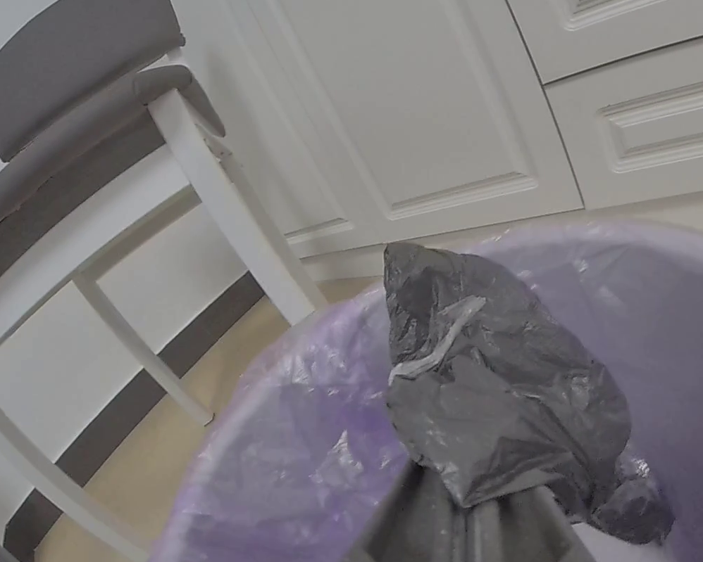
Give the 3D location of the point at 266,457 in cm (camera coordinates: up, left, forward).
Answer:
(-8.1, 4.2, 16.7)

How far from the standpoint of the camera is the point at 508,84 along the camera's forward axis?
0.373 m

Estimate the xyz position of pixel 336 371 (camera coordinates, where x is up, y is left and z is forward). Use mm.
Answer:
(-45, 8, 187)

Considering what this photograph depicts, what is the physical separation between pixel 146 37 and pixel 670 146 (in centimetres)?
78.3

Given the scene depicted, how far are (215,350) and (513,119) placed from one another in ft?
3.154

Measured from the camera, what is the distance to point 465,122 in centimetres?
44.8

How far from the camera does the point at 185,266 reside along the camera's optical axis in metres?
1.067

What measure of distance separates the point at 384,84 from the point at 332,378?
452mm

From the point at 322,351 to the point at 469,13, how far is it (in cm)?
40.7

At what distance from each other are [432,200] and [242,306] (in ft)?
2.544

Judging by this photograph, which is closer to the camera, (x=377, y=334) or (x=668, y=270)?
(x=668, y=270)

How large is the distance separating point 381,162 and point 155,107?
0.400m

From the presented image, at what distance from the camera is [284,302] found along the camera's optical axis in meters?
0.324

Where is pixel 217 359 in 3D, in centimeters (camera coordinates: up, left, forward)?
(-20.8, 35.9, 98.3)

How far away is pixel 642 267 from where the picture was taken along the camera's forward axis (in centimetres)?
10.7

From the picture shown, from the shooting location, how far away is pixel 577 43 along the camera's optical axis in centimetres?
28.9

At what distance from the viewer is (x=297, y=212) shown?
849 millimetres

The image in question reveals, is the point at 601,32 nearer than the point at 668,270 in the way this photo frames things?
No

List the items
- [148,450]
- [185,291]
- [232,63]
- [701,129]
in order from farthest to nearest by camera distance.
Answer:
[185,291] → [148,450] → [232,63] → [701,129]

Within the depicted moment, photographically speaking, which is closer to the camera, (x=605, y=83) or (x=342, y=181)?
(x=605, y=83)

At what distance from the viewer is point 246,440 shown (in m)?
0.166

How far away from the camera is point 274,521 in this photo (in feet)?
0.501

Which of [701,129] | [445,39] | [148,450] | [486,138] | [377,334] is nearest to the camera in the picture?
[377,334]
